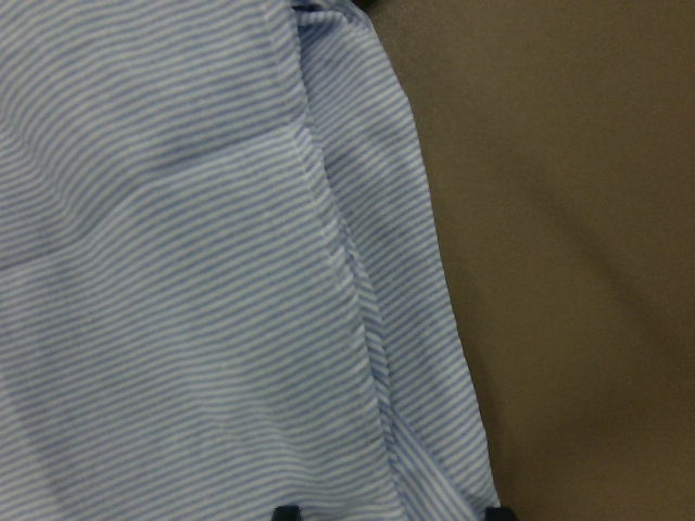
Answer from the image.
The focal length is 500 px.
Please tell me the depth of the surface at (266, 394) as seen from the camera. ~5.3 inches
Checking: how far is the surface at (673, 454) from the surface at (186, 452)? ~5.6 inches
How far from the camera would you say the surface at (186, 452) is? ~5.6 inches
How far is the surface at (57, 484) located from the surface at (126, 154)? ~3.8 inches
